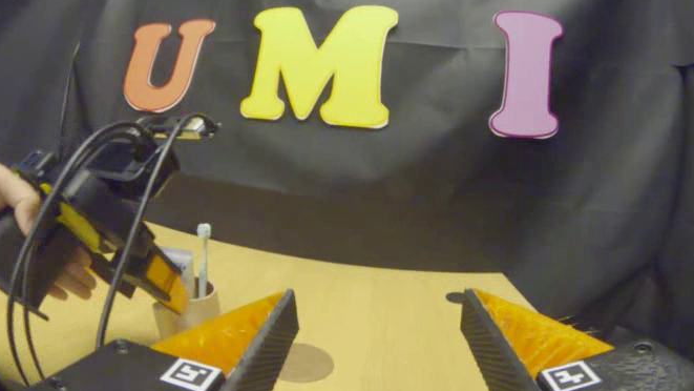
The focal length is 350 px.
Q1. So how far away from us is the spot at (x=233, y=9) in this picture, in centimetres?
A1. About 75.3 centimetres

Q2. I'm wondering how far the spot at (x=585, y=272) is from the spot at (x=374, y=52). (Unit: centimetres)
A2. About 76.4 centimetres

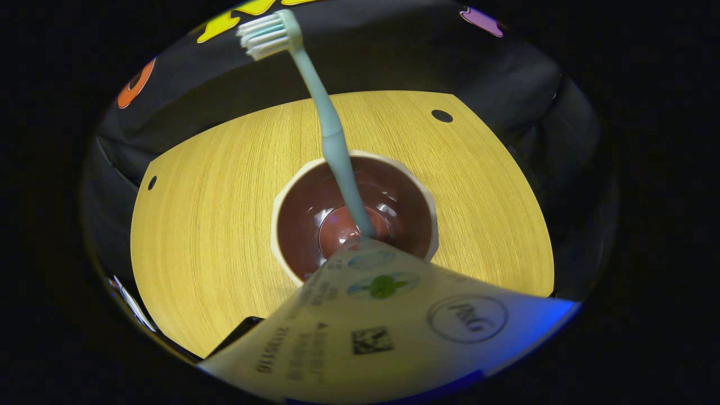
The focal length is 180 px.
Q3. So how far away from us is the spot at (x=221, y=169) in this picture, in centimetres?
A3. About 31.4 centimetres

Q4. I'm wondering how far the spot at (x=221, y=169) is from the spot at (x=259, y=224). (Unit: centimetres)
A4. About 19.5 centimetres

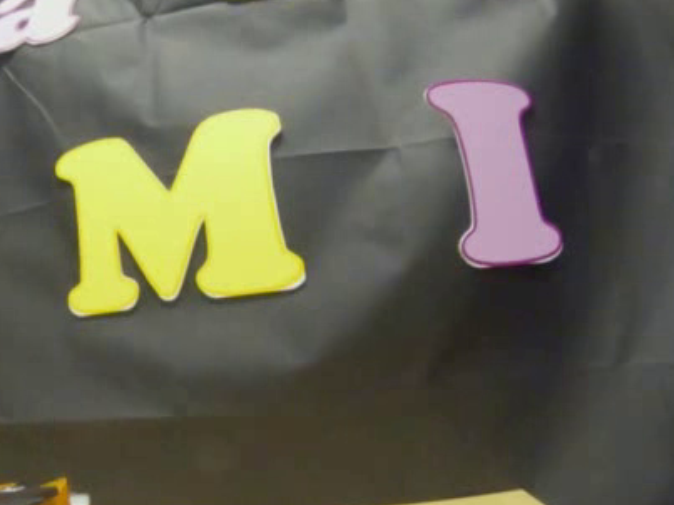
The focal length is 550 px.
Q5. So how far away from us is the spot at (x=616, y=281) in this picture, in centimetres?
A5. About 71.3 centimetres

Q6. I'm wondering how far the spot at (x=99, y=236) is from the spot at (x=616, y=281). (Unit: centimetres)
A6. About 77.1 centimetres

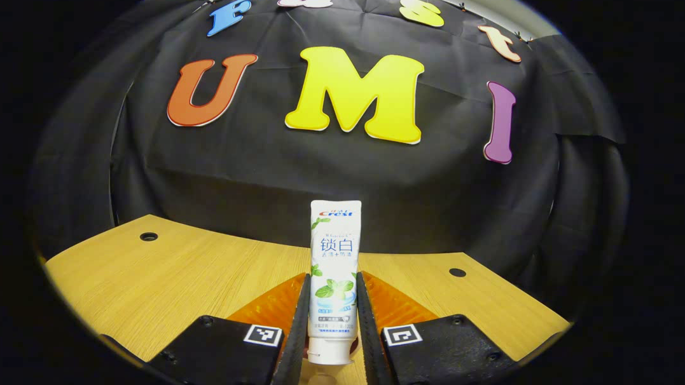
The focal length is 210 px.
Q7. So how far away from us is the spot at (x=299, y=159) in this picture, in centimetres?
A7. About 47.1 centimetres

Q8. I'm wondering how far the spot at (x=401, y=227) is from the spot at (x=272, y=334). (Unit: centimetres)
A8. About 50.3 centimetres

